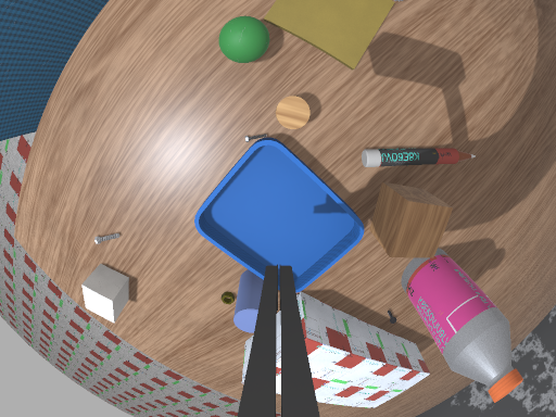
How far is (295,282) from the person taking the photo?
0.766 ft

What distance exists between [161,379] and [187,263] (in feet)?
7.863

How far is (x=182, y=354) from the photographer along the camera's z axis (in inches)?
11.85

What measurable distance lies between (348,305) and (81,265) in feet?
1.117

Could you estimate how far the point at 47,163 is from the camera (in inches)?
7.29

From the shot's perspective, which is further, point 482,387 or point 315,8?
point 482,387

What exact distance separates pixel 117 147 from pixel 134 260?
0.406ft

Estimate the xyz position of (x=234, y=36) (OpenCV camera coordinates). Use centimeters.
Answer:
(-2.8, -11.1, 12.8)

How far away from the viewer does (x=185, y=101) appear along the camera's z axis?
0.575 feet

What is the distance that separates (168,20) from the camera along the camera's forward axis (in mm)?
146

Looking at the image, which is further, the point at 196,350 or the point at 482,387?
the point at 482,387

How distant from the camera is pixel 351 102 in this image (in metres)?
0.179

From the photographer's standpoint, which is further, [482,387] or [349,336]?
[482,387]

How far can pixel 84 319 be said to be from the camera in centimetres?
142.3

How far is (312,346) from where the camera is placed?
196 millimetres

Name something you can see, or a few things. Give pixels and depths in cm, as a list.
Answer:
- nut (226, 295): 24.3 cm
- tray (278, 215): 21.3 cm
- marker (412, 156): 18.2 cm
- ball (243, 39): 12.9 cm
- cylinder (248, 301): 19.3 cm
- bolt (255, 137): 18.6 cm

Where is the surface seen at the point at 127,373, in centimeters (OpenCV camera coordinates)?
(-152.7, 167.0, 173.2)

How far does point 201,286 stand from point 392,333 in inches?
10.65
